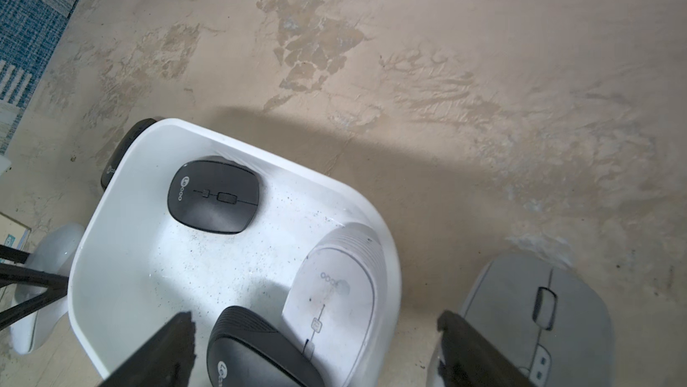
1. distance camera the storage box at (x=128, y=270)
No need to be exact.
26 cm
2. Fingertips to the black mouse at (x=263, y=370), what's the distance? No need to be exact.
10 cm
3. How far left or right should I steer the arm to line up with the storage box at (x=128, y=270)? No need to be exact.
18 cm to the left
